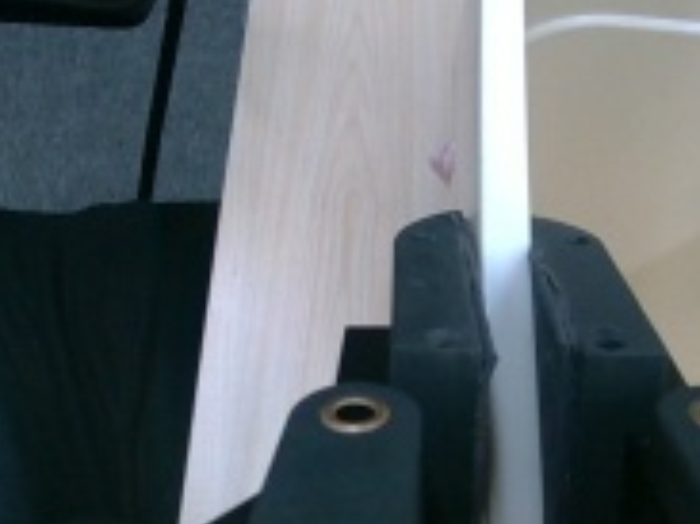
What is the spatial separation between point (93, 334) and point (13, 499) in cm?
9.9

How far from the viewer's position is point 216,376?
41.3 centimetres

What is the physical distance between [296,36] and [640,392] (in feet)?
1.562

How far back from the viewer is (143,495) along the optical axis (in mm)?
465

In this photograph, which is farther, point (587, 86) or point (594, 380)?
point (587, 86)

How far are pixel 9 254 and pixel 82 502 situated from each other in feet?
0.523

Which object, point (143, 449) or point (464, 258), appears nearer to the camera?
point (464, 258)

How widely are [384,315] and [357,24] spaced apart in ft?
0.669

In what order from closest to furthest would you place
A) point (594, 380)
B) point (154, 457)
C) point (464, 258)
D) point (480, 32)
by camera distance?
point (594, 380) < point (464, 258) < point (480, 32) < point (154, 457)

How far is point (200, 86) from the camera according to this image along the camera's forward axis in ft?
4.116

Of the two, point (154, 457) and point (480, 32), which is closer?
point (480, 32)

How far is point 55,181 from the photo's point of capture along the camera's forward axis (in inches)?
45.84

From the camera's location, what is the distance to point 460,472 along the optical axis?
3.12 inches

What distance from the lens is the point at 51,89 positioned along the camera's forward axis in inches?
48.50

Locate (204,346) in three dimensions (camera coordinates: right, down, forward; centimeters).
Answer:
(-7.0, 4.1, 42.0)

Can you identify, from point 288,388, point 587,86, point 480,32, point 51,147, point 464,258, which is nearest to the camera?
point 464,258

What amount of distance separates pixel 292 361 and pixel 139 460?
118 millimetres

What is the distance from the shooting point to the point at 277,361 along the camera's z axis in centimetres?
41.9

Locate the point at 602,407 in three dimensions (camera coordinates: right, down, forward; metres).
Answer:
(0.023, 0.013, 0.074)

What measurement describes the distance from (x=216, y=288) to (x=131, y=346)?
9.2 centimetres

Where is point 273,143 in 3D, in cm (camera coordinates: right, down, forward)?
(-4.3, -6.8, 48.1)

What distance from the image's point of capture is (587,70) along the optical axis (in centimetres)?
19.1

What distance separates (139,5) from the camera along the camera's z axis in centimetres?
44.6
